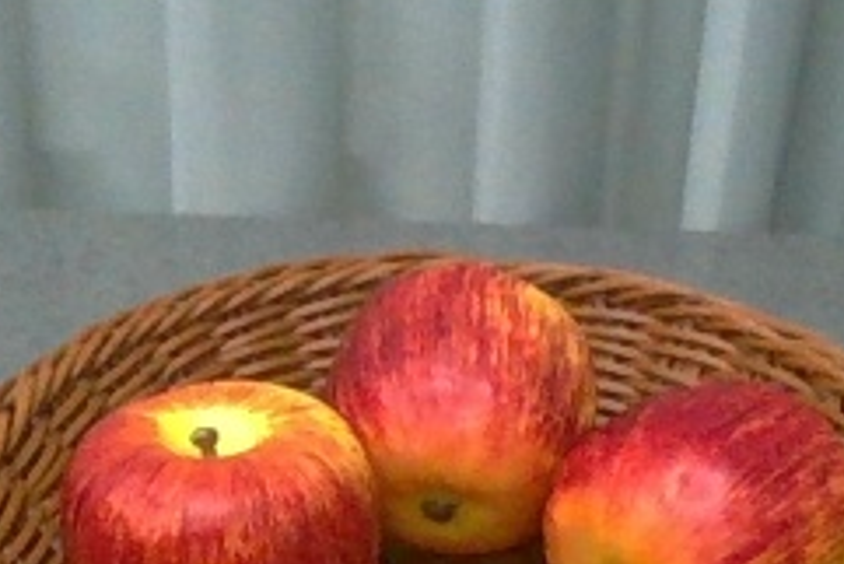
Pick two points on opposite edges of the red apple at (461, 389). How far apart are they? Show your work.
Actual span ≈ 7.3 cm
Edges: (389, 535), (518, 278)
Span in the image = √((518 - 389)² + (535 - 278)²) = 288 px
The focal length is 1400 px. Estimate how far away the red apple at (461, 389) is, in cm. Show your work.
Depth = focal length · actual span / span in the image = 1400 · 7.3 / 288 = 35.5 cm
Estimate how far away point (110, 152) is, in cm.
68.9
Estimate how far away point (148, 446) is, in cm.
30.5
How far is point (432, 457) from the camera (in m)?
0.342
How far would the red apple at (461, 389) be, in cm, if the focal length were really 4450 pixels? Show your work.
Depth = focal length · actual span / span in the image = 4450 · 7.3 / 288 = 112.8 cm
